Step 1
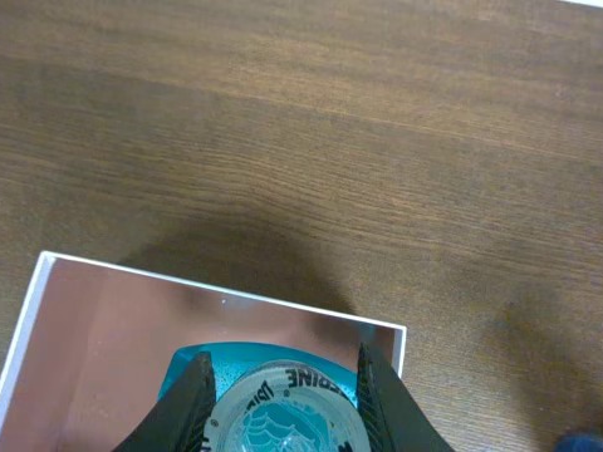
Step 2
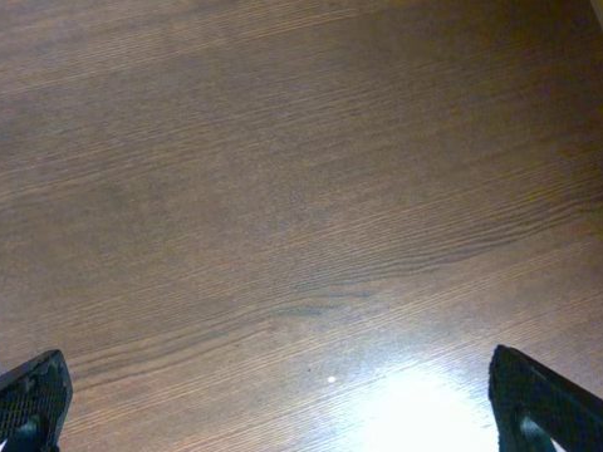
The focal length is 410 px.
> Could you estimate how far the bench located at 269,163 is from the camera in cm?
38.8 centimetres.
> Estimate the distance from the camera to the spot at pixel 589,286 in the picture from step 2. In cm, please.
44.7 centimetres.
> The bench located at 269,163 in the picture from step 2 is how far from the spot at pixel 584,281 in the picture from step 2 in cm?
34.9 centimetres.
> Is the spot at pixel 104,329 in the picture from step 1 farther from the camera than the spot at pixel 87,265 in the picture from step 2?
No.
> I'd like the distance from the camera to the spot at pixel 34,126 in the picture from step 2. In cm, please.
34.3 centimetres.
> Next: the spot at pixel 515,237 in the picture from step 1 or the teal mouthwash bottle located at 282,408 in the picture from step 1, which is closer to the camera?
The teal mouthwash bottle located at 282,408 in the picture from step 1.
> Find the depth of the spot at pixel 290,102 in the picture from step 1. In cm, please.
33.3 centimetres.
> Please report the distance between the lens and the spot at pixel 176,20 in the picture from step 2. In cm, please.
38.9 centimetres.
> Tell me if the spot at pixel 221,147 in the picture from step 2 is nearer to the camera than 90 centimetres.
Yes.
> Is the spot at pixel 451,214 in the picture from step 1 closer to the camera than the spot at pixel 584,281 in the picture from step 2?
Yes.
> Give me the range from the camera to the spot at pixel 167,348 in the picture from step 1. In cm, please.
28.1 centimetres.
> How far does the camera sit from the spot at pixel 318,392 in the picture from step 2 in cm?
36.7 centimetres.
